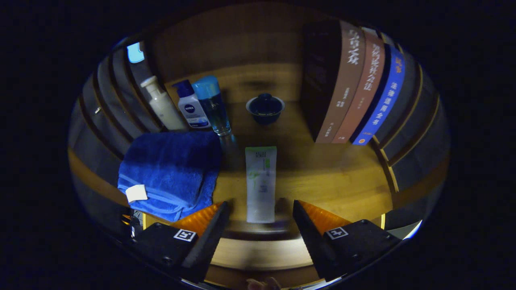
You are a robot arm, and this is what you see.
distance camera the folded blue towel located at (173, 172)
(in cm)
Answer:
15.2 centimetres
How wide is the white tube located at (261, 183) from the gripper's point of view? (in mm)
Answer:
45 millimetres
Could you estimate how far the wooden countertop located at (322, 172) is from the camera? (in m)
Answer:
0.205 metres
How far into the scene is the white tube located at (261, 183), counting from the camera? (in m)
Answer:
0.203 metres
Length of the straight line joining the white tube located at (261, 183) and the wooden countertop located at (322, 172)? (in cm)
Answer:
10.5 centimetres
